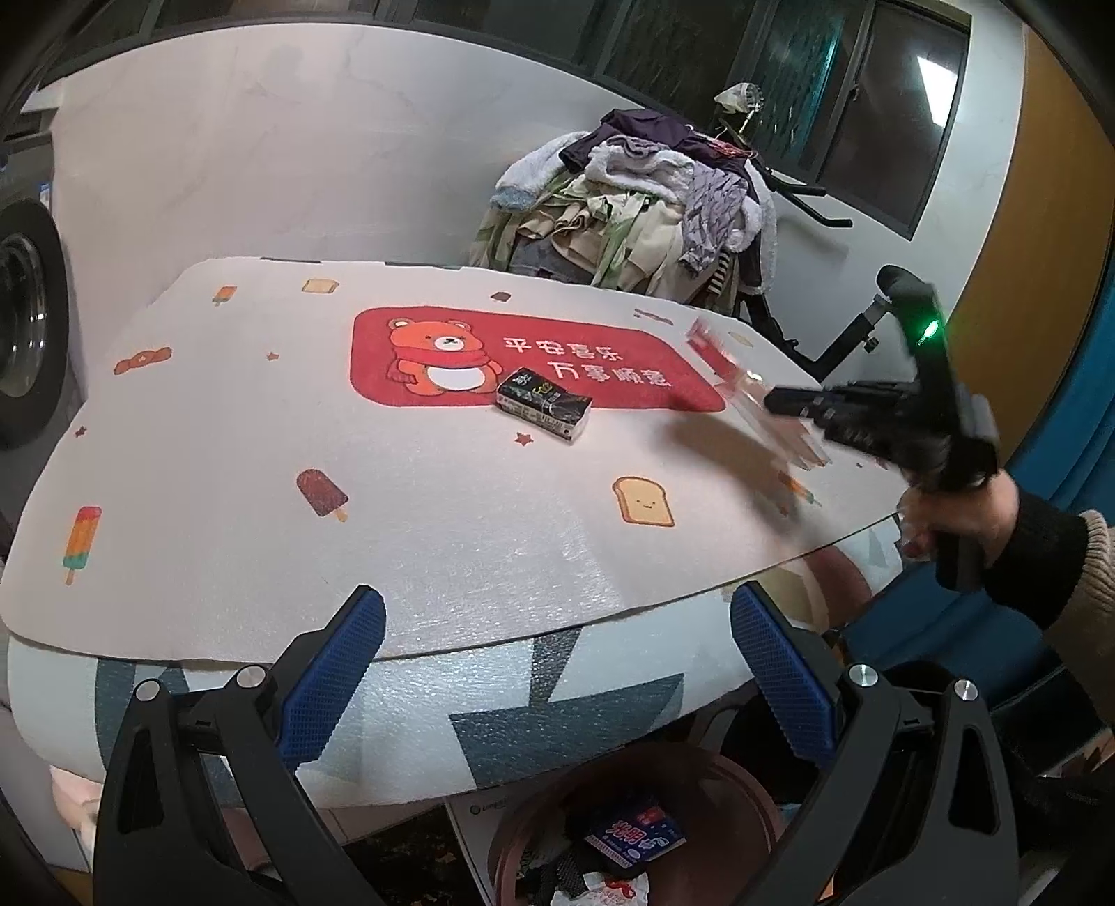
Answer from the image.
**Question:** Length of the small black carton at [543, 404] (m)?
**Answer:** About 0.068 m.

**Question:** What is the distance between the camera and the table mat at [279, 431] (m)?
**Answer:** The depth is 0.233 m.

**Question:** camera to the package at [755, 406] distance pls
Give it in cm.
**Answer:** Its depth is about 31.1 cm.

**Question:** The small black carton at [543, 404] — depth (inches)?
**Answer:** About 12.1 in.

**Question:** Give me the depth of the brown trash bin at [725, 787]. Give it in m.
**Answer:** Somewhere near 0.292 m.

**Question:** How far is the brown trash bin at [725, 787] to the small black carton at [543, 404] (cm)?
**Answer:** They're about 38.3 cm apart.

